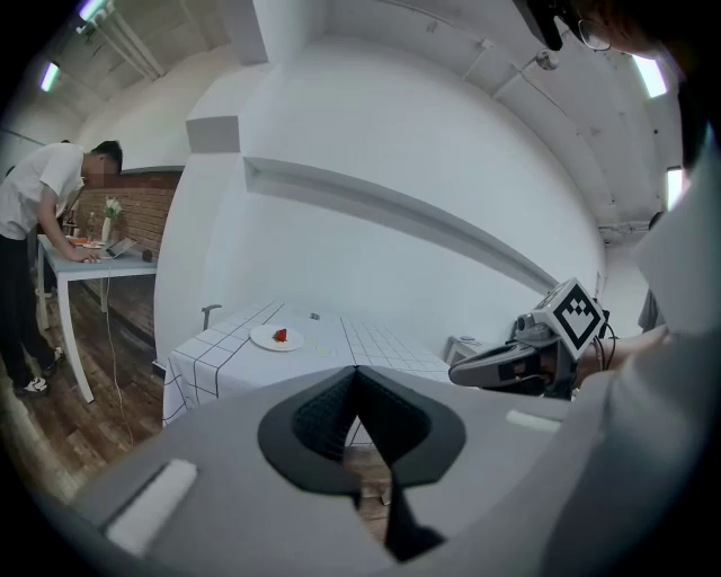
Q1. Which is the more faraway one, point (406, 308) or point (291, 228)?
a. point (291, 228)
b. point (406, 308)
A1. b

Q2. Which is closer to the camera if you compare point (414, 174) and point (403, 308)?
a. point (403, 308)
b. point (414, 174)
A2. b

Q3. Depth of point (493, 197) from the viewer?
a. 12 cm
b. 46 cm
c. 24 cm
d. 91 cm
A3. d

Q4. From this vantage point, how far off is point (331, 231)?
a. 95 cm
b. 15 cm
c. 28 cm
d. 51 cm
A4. a

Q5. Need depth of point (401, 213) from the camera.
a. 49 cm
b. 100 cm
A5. b

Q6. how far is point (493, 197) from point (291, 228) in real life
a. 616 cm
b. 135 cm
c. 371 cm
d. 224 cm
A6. b

